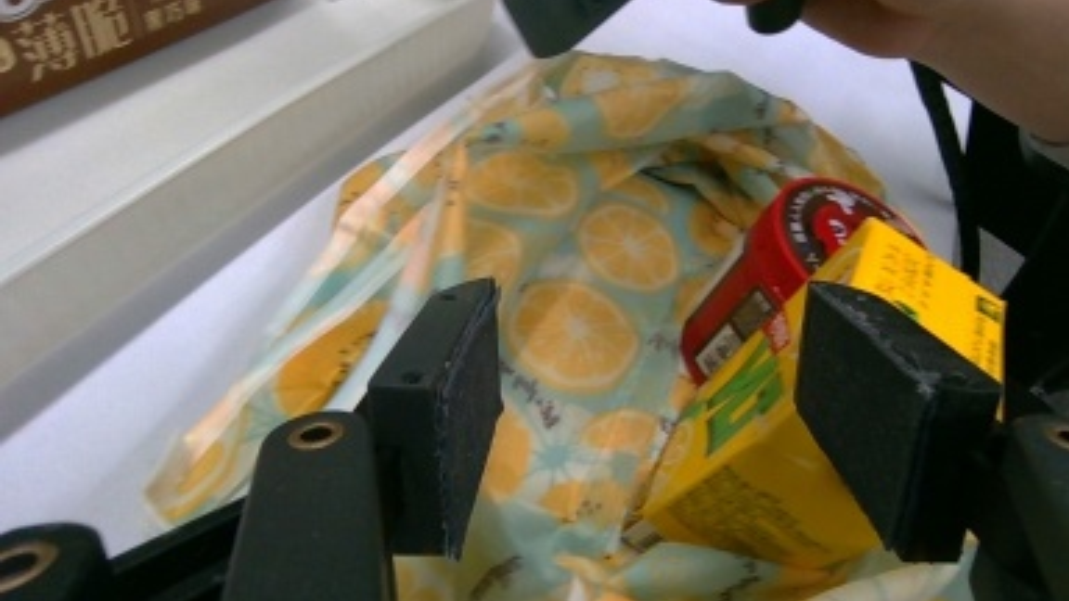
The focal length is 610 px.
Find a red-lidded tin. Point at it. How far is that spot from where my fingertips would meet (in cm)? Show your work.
Where the fingertips would meet: pixel (644, 351), depth ≈ 11.2 cm
Red-lidded tin: pixel (817, 212), depth ≈ 20.1 cm
Forward = object depth - fingertip depth = 20.1 - 11.2 = 8.9 cm
Right of the fingertips ≈ 6.6 cm
Down from the fingertips ≈ -4.1 cm
Distance = √(forward² + right² + down²) = √(8.9² + 6.6² + (-4.1)²) = 11.8 cm
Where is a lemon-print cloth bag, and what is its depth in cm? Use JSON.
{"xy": [583, 193], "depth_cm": 22.7}
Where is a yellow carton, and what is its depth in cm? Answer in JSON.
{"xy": [747, 496], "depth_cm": 14.8}
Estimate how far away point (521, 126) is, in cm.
17.2
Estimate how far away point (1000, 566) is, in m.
0.067
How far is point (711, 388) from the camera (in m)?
0.200
